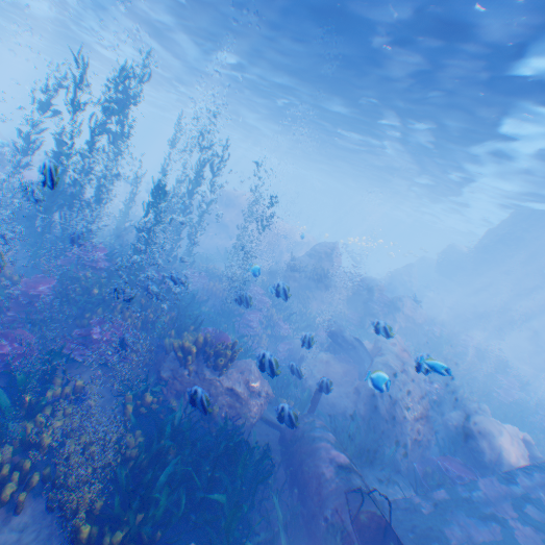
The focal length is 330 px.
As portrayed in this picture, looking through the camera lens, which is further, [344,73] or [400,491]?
[344,73]

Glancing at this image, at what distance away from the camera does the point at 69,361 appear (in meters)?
8.38

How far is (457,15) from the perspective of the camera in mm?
9256

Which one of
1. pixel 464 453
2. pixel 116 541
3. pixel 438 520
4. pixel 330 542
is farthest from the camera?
pixel 464 453

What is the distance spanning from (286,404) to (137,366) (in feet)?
14.4

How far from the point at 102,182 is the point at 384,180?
33.4 metres

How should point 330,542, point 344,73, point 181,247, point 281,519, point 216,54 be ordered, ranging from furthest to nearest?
point 181,247, point 216,54, point 344,73, point 281,519, point 330,542

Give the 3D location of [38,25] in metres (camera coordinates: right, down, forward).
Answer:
(-21.09, -22.25, 28.39)

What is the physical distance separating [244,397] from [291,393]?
9.46 ft

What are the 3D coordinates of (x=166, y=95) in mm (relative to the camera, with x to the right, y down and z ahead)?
(-12438, -20801, 37529)

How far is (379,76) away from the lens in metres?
14.6

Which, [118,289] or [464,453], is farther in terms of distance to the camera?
[464,453]

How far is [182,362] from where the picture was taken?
8622mm

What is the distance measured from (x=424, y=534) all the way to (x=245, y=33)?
19.2 metres

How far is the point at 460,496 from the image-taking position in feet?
25.8

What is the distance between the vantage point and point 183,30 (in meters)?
17.6

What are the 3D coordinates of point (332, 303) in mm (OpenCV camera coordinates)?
(3681, 1826, 20524)

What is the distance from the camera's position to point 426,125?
18.0 m

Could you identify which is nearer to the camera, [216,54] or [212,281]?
[212,281]

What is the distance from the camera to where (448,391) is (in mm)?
15915

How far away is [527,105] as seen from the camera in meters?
12.5

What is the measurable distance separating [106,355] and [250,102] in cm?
2488

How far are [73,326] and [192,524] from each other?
233 inches
